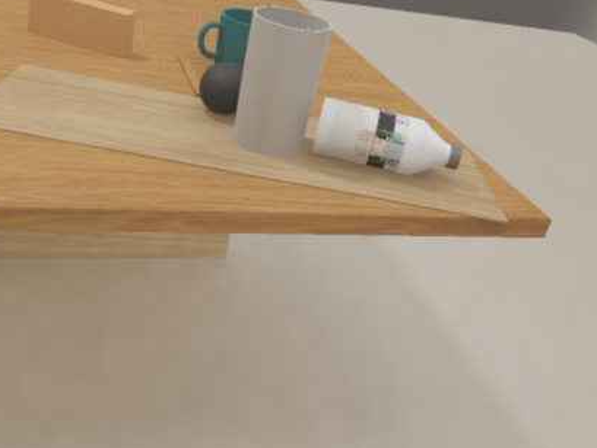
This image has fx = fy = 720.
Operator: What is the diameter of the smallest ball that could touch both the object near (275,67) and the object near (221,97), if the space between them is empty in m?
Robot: ~0.016 meters
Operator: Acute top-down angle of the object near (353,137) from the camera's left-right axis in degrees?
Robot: ~7°
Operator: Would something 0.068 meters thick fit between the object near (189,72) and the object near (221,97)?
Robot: no
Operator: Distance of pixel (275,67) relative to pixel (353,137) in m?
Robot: ~0.124 meters
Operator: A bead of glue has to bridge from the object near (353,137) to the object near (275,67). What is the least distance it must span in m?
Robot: ~0.012 meters
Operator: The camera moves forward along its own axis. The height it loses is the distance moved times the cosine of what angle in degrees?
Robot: ~61°
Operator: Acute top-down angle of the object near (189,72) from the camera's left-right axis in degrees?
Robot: ~72°
